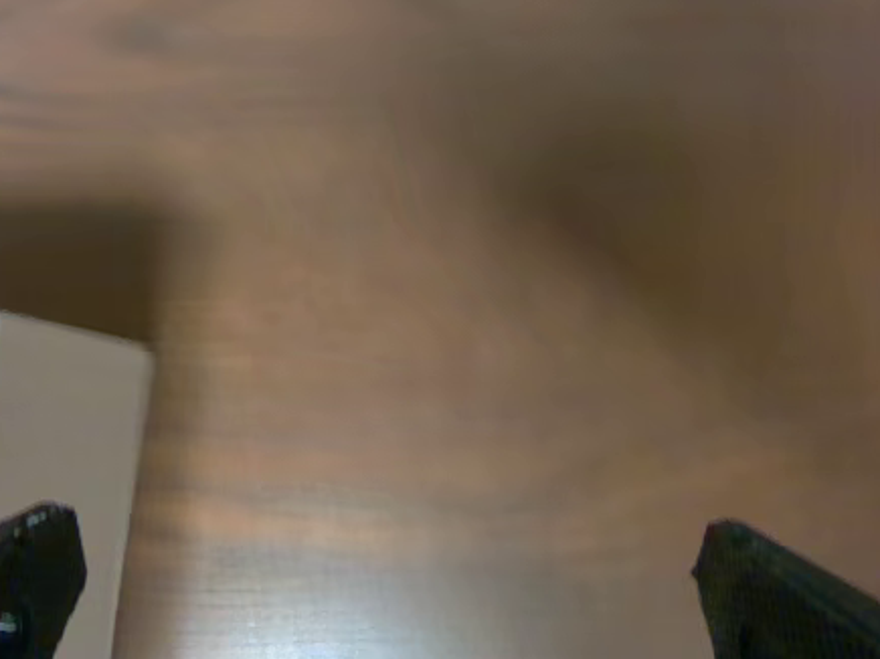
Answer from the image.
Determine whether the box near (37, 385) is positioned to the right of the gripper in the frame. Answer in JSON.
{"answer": false}

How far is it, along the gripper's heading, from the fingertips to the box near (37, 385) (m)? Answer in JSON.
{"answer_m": 0.109}

